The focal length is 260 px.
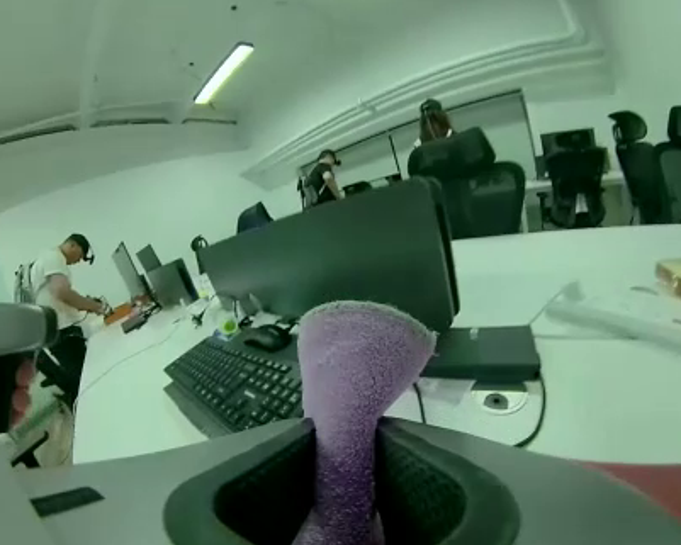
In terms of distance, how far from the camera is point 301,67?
3.292 metres

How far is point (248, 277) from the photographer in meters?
0.670

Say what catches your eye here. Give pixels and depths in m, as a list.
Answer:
- purple cloth (343, 449): 0.082 m

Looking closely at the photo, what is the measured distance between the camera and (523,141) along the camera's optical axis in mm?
2445

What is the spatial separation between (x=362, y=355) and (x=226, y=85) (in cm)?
480.2

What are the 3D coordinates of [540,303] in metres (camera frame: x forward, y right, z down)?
(0.384, 0.357, 0.050)

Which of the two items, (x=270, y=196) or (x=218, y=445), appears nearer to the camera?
(x=218, y=445)

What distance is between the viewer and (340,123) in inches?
124.43

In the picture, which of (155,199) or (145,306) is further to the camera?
(155,199)

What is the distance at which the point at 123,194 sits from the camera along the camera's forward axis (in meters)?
2.933

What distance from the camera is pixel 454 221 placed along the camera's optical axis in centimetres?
96.8

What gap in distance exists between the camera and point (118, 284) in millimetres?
2761

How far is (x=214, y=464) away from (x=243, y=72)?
4.581m

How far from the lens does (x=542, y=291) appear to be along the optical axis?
41.3 cm

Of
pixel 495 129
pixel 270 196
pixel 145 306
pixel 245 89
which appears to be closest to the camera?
pixel 145 306

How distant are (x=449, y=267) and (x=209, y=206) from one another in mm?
4373

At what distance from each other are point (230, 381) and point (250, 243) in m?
0.336

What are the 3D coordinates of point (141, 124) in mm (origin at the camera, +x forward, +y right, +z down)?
(3159, -3082, -2330)
